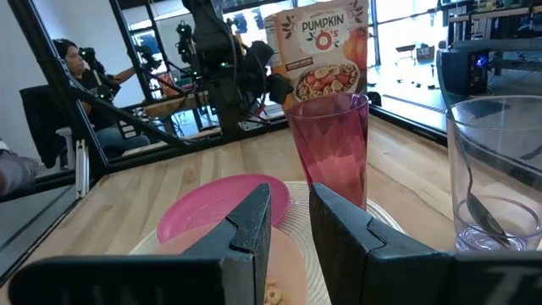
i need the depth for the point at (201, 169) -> ~66.9 centimeters
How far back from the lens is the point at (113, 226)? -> ~50.4 centimeters
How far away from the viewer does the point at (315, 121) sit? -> ~29.1 centimeters
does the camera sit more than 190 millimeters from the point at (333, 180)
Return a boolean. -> True
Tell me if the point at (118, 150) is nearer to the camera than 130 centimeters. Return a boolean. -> True
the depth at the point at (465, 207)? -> ~26.3 centimeters
